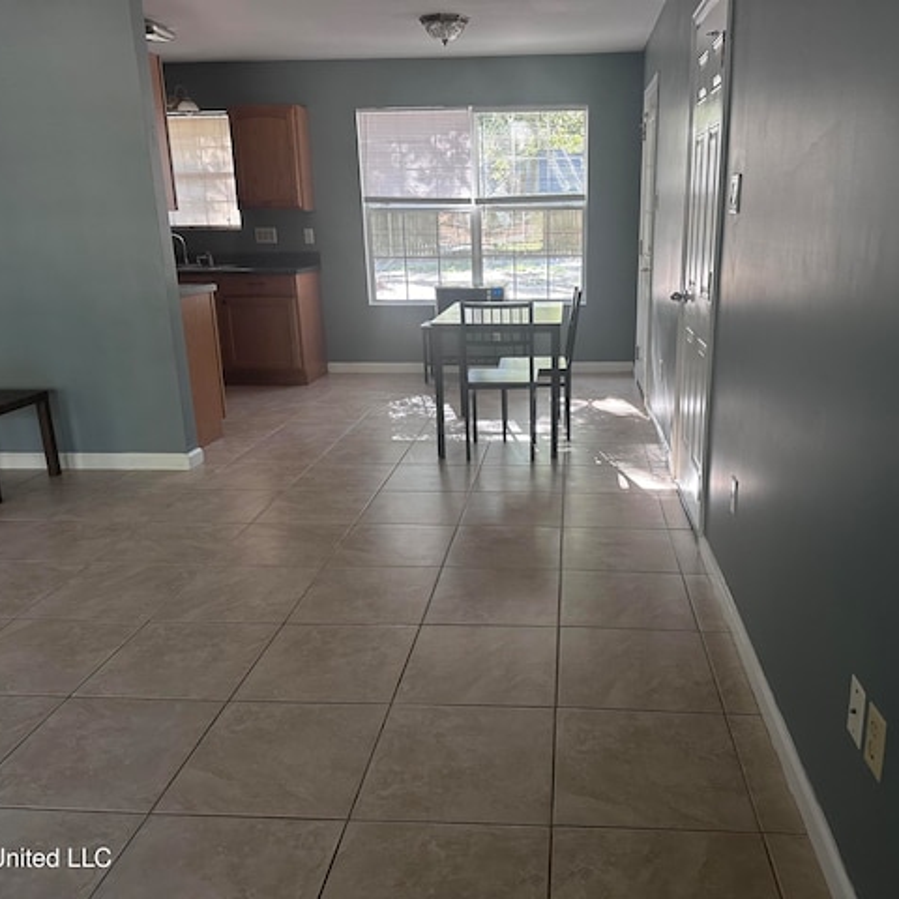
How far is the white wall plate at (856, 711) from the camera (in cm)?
147.5
